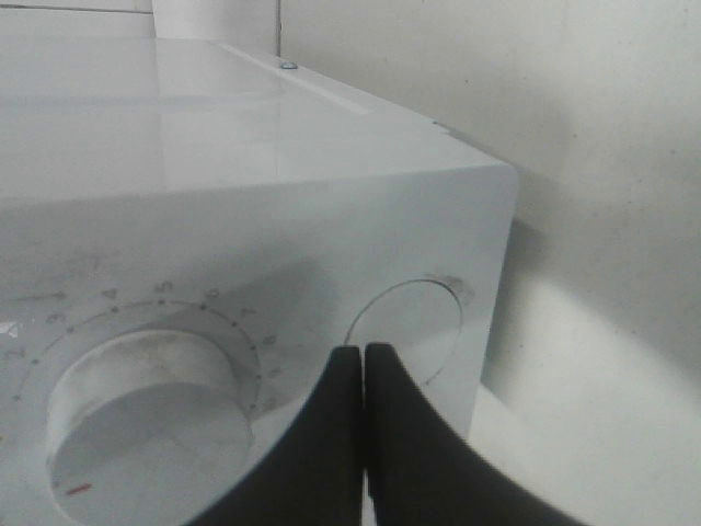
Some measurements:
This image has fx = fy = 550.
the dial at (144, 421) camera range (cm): 10
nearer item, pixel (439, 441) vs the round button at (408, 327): pixel (439, 441)
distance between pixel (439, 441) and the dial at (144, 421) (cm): 5
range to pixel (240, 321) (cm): 12
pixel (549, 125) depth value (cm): 15
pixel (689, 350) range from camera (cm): 11
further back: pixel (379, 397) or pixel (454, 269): pixel (454, 269)
